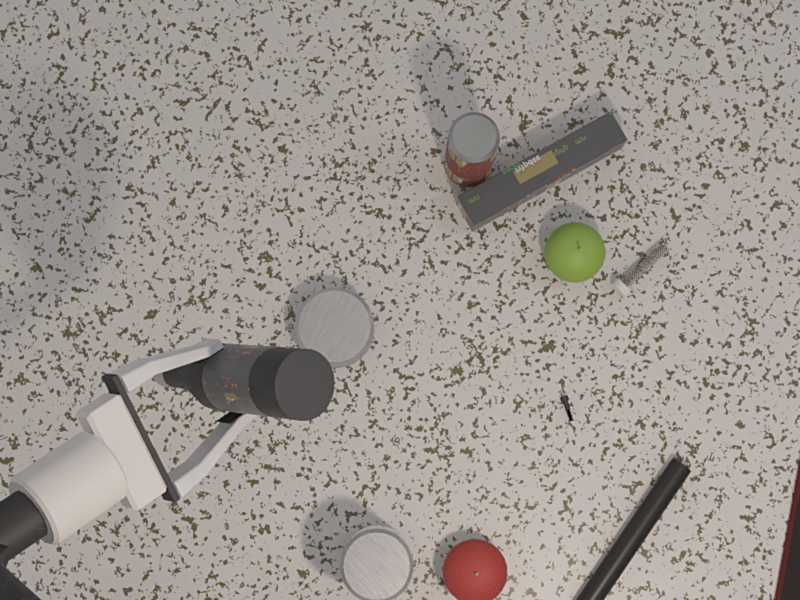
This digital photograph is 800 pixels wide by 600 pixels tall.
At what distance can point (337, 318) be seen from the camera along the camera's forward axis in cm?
158.2

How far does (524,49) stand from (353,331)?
374mm

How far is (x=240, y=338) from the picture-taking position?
1614 mm

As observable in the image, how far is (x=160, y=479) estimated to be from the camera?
125.5 centimetres

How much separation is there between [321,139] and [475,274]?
0.747 feet

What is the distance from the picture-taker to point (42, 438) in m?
1.60

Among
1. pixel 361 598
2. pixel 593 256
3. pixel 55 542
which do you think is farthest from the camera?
pixel 593 256

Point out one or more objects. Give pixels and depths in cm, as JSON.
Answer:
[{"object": "can", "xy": [376, 564], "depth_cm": 147.7}, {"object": "bolt", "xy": [639, 271], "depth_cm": 161.0}]

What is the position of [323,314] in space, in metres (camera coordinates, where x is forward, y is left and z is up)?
(1.583, 0.082, -0.016)

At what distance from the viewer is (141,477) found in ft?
4.08

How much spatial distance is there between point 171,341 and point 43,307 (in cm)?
14.5

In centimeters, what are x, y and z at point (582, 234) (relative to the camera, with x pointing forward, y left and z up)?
(157.2, -19.4, 7.0)

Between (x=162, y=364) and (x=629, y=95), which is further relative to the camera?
(x=629, y=95)

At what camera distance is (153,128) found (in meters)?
1.64

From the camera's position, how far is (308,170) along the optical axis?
5.372 feet

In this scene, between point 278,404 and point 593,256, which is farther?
point 593,256

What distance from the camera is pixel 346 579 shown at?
1475mm

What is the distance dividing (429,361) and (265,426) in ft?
0.63
